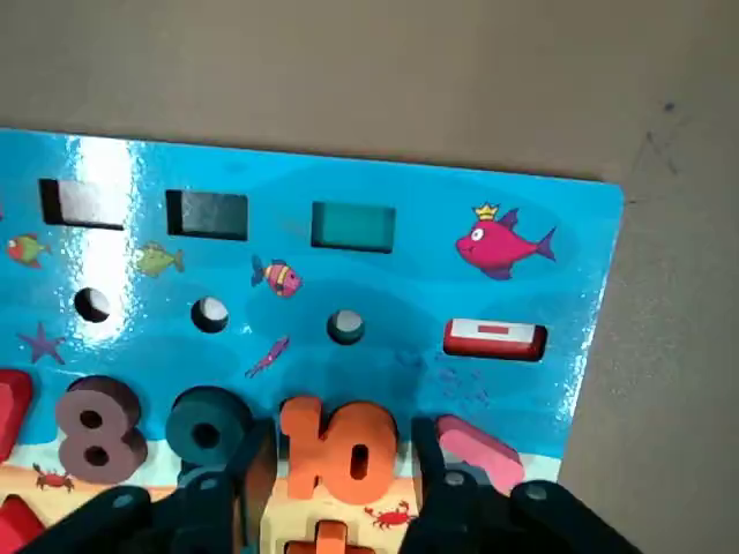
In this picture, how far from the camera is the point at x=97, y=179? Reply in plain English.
The point at x=97, y=179 sits 14.6 centimetres from the camera.
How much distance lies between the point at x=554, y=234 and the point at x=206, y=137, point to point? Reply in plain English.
The distance from the point at x=554, y=234 to the point at x=206, y=137 is 11.8 centimetres.
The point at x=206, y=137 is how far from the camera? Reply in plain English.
The estimated depth of the point at x=206, y=137 from the camera is 14.4 centimetres.
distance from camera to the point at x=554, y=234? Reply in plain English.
The point at x=554, y=234 appears at a camera distance of 14.7 centimetres.
